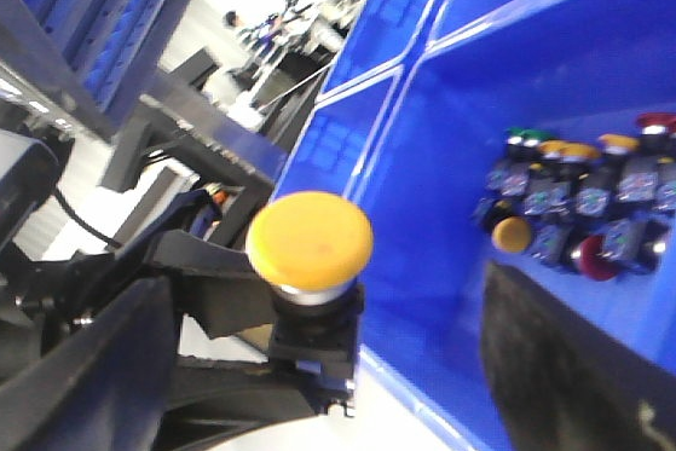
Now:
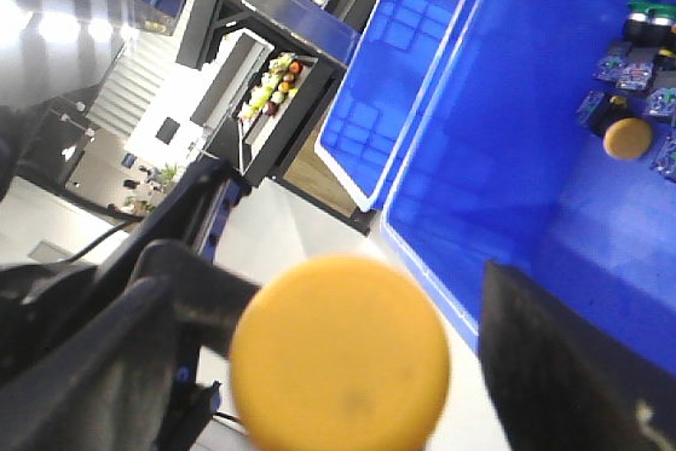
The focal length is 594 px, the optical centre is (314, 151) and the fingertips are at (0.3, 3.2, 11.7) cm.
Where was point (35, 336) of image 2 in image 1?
[79, 287]
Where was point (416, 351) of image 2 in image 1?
[355, 227]
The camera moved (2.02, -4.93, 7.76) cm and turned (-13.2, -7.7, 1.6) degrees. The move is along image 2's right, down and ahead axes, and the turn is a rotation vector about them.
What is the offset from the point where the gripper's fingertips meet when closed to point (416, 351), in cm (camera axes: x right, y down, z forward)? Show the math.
Match in image 1: (355, 227)
Lens distortion: small
With the camera's turn undone = (355, 227) rotated by (13.2, 7.7, -1.6) degrees = (437, 87)
Parallax in y = 87 - 351 = -264 px
Pixels from centre = 87 - 151 = -64 px
Depth = (focal length · move down - pixels from centre · move ahead) / parallax = (594 · (-4.93) - (-64) · 7.76) / (-264) = (-2928.42 - (-496.64)) / (-264) = -2431.78 / (-264) = 9.2 cm
Right of the camera = (x - centre x) · depth / focal length = (416 - 314) · 9.2 / 594 = 1.6 cm
Down from the camera = (y - centre y) · depth / focal length = (351 - 151) · 9.2 / 594 = 3.1 cm
From the fingertips = (right, down, depth) - fingertips = (1.6, 3.1, 9.2) - (0.3, 3.2, 11.7) = (1.3, -0.1, -2.5) cm
Between the fingers? yes
